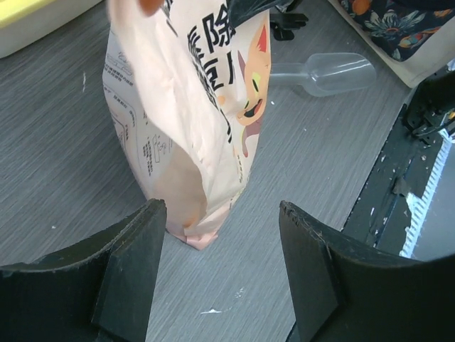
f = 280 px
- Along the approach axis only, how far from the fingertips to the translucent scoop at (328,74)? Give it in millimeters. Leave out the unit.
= 283
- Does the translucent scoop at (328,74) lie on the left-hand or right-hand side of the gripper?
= right
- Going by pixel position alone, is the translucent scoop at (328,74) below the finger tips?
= no
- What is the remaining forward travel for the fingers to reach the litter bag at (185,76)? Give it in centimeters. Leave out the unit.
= 5.1
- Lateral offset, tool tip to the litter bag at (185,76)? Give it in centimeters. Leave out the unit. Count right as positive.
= -1.8
